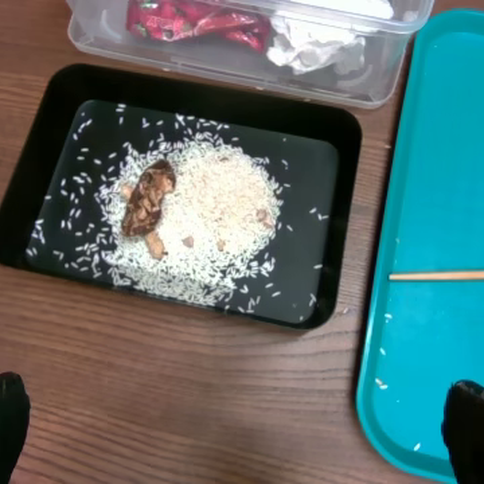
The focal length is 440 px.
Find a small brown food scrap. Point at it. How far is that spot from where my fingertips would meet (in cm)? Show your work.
Where the fingertips would meet: pixel (233, 398), depth ≈ 9.5 cm
Small brown food scrap: pixel (157, 180), depth ≈ 36.8 cm
Forward = object depth - fingertip depth = 36.8 - 9.5 = 27.3 cm
Right of the fingertips ≈ -6.6 cm
Down from the fingertips ≈ -8.6 cm
Straight-line distance = sqrt(forward^2 + right^2 + down^2) = sqrt(27.3^2 + (-6.6)^2 + (-8.6)^2) = 29.4 cm
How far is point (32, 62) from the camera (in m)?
0.425
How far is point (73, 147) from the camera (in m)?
0.395
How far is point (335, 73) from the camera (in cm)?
38.8
